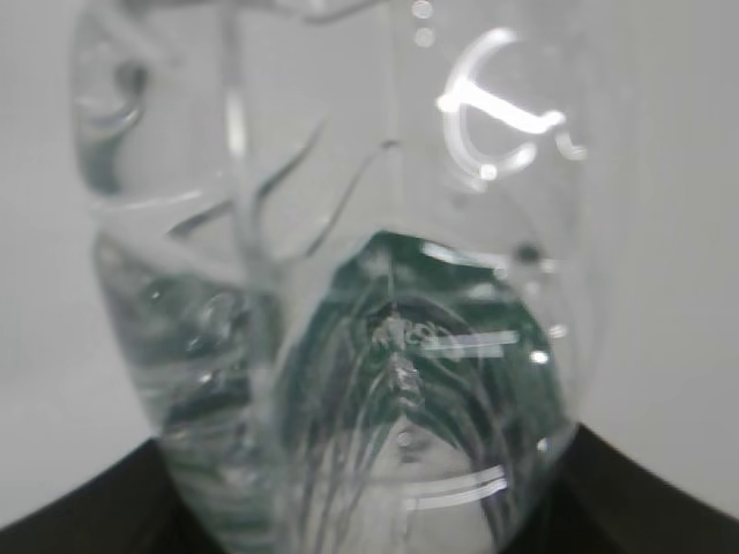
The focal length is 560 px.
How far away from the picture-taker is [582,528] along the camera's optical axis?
0.066 metres

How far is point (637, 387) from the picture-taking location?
1.081 ft

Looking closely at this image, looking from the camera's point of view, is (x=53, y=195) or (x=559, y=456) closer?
(x=559, y=456)

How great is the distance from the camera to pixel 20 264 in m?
0.228

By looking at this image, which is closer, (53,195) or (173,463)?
(173,463)

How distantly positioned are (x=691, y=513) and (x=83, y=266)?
0.855ft

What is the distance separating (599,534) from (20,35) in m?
0.255

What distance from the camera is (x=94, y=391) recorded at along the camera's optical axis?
0.275 metres

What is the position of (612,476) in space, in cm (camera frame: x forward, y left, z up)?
(7.5, -3.1, -2.9)

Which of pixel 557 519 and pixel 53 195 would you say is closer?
pixel 557 519

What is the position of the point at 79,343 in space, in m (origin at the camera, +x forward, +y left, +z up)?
(0.262, 0.134, -0.040)

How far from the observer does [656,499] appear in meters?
0.069

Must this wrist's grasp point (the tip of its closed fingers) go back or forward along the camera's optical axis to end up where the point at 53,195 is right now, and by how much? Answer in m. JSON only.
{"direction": "forward", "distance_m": 0.120}

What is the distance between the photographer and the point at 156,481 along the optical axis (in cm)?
7.4

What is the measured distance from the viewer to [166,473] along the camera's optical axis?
76mm

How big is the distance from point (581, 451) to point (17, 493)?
24.1cm

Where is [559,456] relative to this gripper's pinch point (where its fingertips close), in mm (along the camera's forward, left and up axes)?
(-40, -28, -3)

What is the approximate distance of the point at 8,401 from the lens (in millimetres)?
227

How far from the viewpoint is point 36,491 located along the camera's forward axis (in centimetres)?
24.3

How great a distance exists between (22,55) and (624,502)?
25.2cm

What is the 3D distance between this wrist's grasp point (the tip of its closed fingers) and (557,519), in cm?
5.4

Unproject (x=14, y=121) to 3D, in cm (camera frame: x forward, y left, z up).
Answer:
(22.2, 13.9, 5.2)

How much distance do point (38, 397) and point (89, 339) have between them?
0.034m

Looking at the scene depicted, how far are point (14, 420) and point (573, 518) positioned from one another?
0.237 metres

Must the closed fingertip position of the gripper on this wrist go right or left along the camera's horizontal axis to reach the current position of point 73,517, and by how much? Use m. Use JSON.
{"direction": "left", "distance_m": 0.033}
